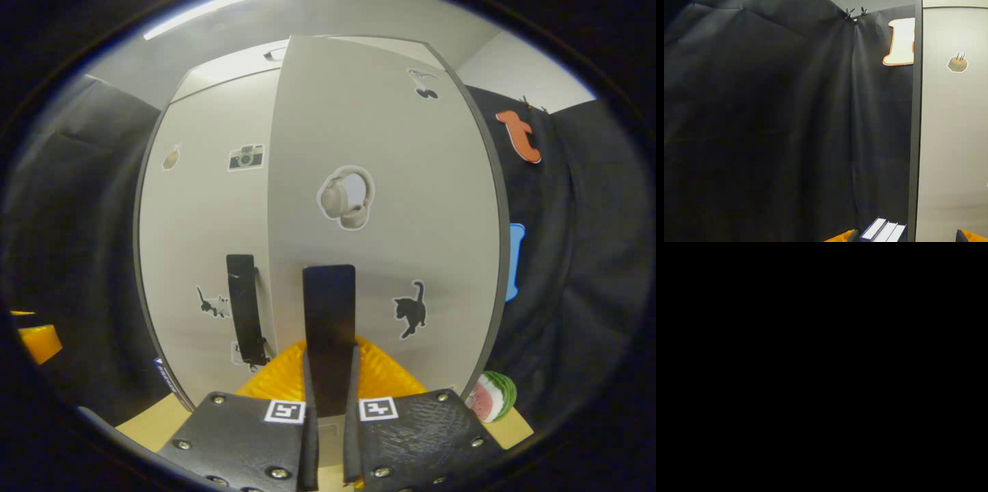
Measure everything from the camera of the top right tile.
Q1. Report the depth value at pixel (767, 140). Use centimetres. Answer in JSON.
A1. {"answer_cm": 57.9}

Q2. Would you say pixel (951, 111) sits under 50cm away from the camera? Answer in JSON.
A2. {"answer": true}

Q3. Which has more distance from the camera: pixel (777, 140) or pixel (927, 36)? Answer in JSON.
A3. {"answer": "pixel (777, 140)"}

Q4. As seen in the photo, which lies farther from the camera: pixel (813, 164) or pixel (969, 182)? Answer in JSON.
A4. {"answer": "pixel (813, 164)"}

Q5. Estimate the camera's range to pixel (812, 107). Use centimetres. Answer in JSON.
A5. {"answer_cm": 74.9}

